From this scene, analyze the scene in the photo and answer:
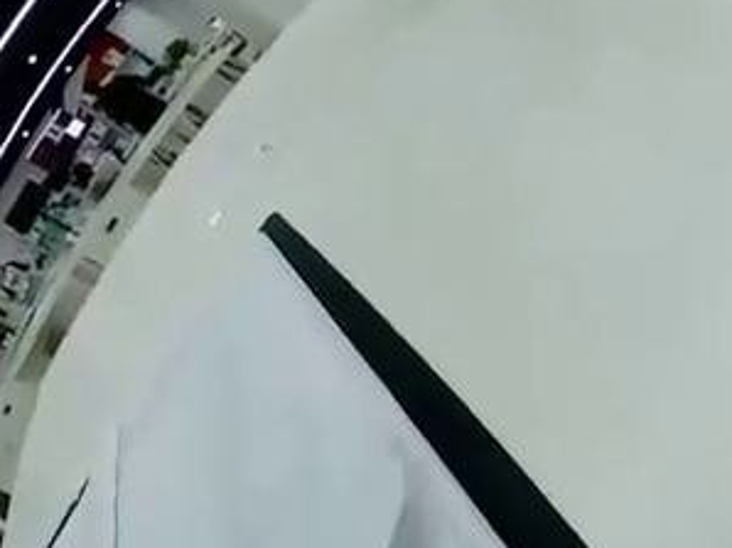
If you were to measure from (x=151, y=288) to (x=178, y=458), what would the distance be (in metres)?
0.350

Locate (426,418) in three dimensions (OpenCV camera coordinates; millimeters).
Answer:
(20, 45, 158)

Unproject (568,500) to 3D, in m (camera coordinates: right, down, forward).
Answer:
(0.052, 0.052, 0.112)

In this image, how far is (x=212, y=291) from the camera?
381 mm

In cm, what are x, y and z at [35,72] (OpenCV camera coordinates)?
(-379.1, -271.2, 507.5)

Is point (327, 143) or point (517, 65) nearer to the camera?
point (517, 65)

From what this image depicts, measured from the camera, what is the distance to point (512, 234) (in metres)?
0.184

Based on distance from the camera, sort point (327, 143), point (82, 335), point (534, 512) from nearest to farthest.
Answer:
point (534, 512) → point (327, 143) → point (82, 335)

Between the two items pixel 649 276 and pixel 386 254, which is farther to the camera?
pixel 386 254

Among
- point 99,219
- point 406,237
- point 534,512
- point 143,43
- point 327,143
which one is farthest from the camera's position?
point 143,43

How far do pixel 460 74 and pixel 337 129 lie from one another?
120 mm

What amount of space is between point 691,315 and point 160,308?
0.457m

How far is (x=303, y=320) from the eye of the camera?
24.4cm

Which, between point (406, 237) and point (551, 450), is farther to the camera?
point (406, 237)

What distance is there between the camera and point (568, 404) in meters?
0.129

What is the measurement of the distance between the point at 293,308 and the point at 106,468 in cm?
21.3

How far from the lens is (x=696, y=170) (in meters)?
0.138

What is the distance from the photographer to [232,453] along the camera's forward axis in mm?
212

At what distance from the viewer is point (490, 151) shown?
22.3cm

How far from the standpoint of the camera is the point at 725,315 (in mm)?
109

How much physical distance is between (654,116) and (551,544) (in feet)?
0.484

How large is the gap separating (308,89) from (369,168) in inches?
10.41

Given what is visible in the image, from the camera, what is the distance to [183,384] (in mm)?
301
